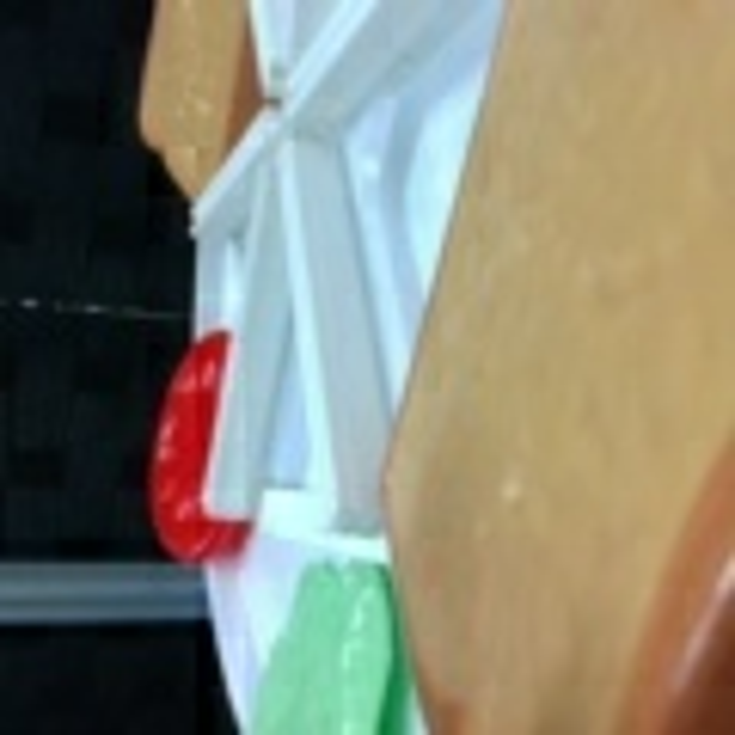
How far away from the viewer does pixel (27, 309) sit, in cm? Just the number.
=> 63.6
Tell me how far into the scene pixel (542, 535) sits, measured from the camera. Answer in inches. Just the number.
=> 2.8
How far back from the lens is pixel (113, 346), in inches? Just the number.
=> 26.0
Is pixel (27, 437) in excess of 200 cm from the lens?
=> No.
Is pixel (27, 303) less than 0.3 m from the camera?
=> No.
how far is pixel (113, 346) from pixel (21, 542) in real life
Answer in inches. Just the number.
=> 6.7
